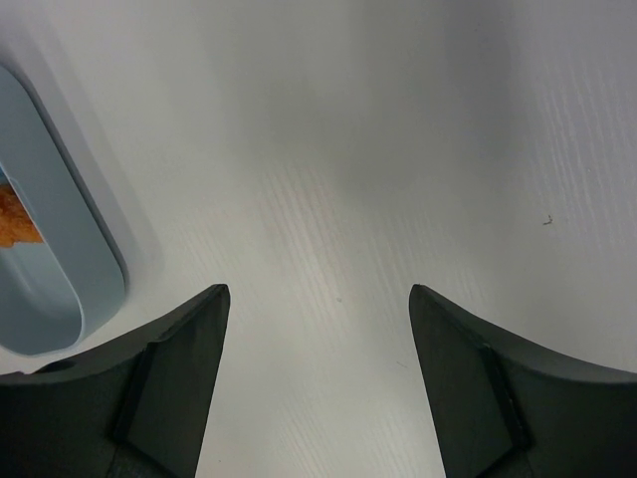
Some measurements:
Query: camera to the food seen at <16, 226> distance pls
Round it. Spell it out.
Result: Twenty-four centimetres
Query: Which way, and how far, should the hand shift sideways to be centered on the food seen at <16, 226>? Round it. Spell it out.
Result: Left nineteen centimetres
